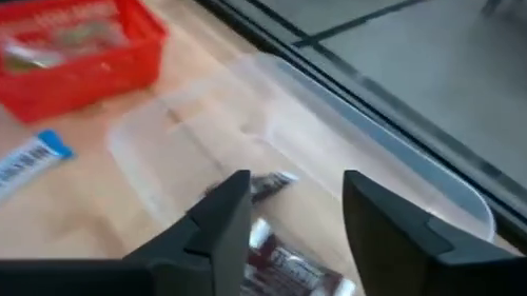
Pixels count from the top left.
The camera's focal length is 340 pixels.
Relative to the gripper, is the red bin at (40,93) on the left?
Yes.
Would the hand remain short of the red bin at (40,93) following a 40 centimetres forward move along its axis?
No.
